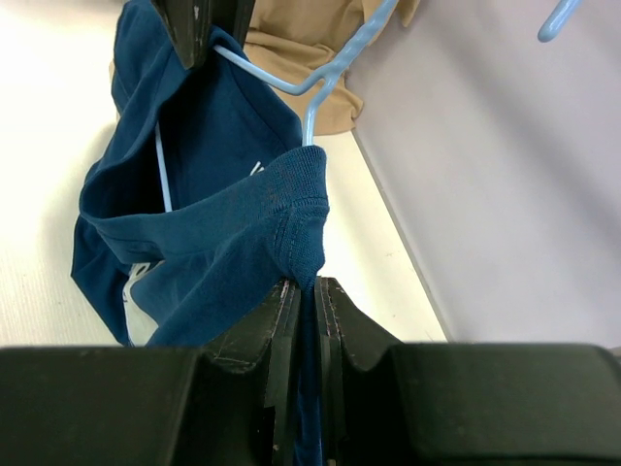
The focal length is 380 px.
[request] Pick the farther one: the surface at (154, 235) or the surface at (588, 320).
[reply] That's the surface at (588, 320).
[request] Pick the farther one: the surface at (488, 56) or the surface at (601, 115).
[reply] That's the surface at (488, 56).
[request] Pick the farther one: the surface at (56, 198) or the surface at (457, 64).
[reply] That's the surface at (457, 64).
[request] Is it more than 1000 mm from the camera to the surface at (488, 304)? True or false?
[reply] False
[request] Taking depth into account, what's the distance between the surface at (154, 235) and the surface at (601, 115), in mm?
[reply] I get 525 mm.
